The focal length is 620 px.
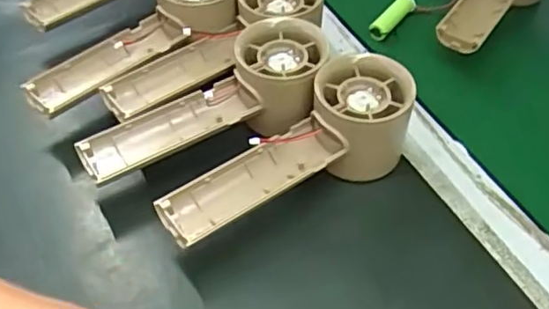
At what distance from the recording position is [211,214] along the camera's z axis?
0.33 metres

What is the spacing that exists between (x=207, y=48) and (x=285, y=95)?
8.0 centimetres

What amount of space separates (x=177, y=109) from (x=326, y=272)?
0.437 ft

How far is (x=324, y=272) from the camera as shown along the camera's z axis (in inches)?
13.02

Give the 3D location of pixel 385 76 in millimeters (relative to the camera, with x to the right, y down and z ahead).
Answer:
(66, -46, 364)

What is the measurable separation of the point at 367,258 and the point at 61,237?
6.69 inches

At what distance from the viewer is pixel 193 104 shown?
0.38 meters

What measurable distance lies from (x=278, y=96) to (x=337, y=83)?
0.04m

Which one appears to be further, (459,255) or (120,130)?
(120,130)

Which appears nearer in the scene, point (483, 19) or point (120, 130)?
point (120, 130)

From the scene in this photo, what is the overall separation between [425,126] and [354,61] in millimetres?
72

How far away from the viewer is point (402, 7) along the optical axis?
485 millimetres

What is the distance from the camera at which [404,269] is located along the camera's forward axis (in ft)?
1.07

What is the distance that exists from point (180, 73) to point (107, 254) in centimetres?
12.8

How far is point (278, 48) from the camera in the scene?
0.39 meters

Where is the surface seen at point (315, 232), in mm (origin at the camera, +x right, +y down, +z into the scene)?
(24, 45, 353)

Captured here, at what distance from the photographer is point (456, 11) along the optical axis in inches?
17.80

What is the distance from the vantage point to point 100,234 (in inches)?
13.84

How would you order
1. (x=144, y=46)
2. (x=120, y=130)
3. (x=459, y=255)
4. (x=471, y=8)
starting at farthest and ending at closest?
(x=471, y=8) > (x=144, y=46) > (x=120, y=130) > (x=459, y=255)

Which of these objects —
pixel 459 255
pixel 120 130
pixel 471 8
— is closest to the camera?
pixel 459 255

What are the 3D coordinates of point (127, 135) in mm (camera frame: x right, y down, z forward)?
(-86, -11, 368)

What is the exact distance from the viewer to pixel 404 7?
48.5 cm

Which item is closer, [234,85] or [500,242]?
[500,242]
